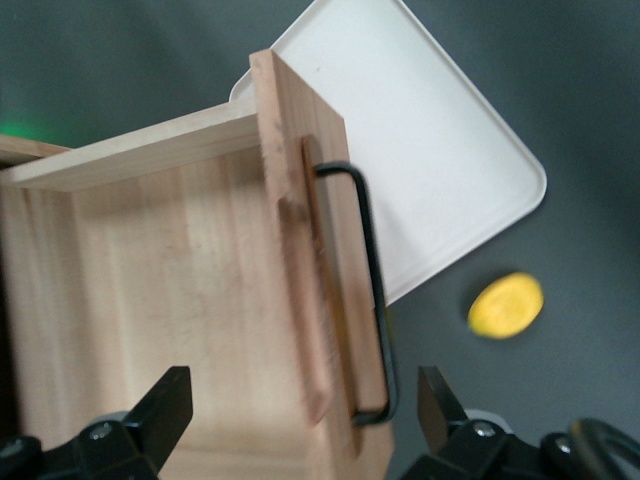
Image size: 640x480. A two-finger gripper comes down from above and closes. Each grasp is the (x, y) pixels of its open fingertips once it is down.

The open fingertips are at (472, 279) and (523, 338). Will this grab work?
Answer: Yes

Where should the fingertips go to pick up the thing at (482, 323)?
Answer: [[480, 280], [529, 329]]

